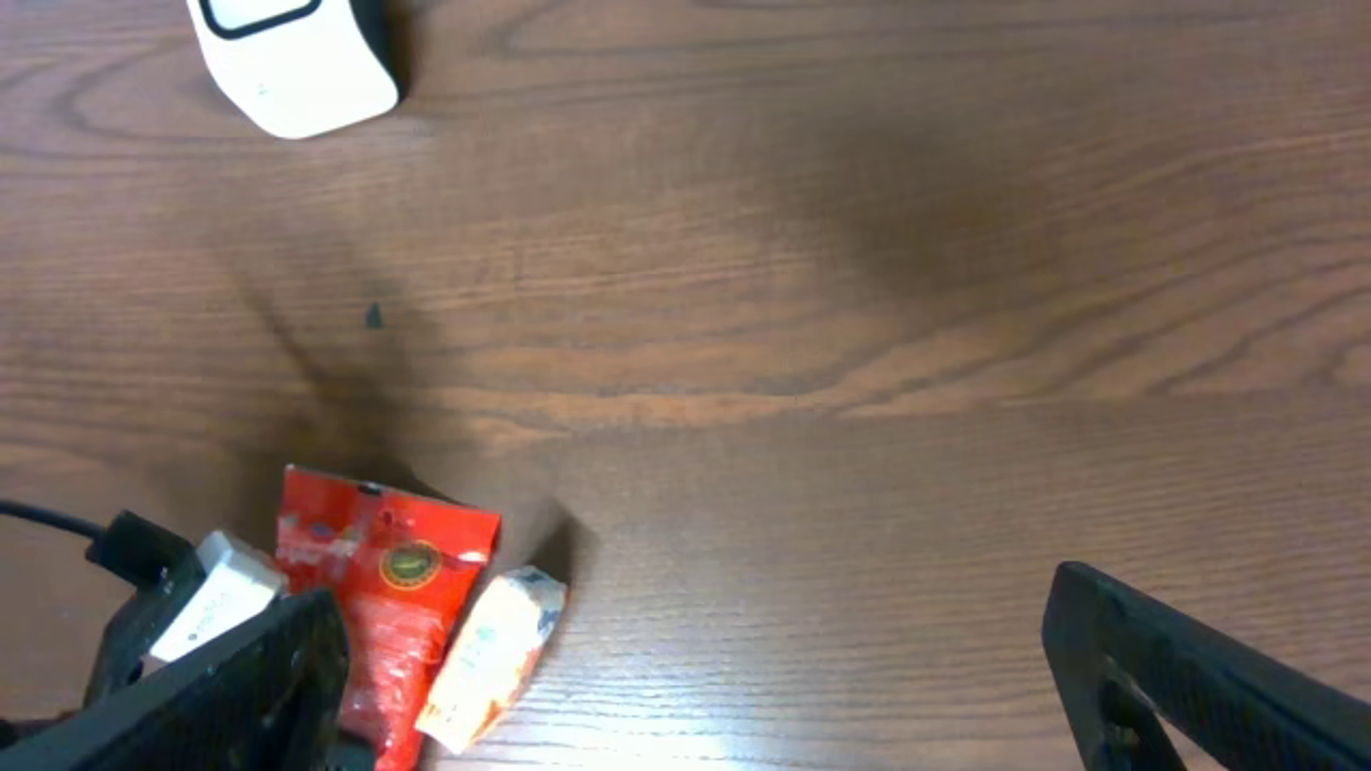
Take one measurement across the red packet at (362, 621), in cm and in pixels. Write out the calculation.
Actual span ≈ 11.0 cm
Edge pixels: (339, 723), (393, 491)
Span in pixels = √((393 - 339)² + (723 - 491)²) = 238 px
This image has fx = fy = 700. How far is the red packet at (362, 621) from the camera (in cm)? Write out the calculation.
Distance from the camera = focal length · actual span / span in pixels = 700 · 11.0 / 238 = 32.4 cm
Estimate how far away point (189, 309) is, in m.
0.420
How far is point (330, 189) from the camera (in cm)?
42.1
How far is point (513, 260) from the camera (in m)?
0.393
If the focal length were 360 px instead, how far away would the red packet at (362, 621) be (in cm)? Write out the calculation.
Distance from the camera = focal length · actual span / span in pixels = 360 · 11.0 / 238 = 16.6 cm
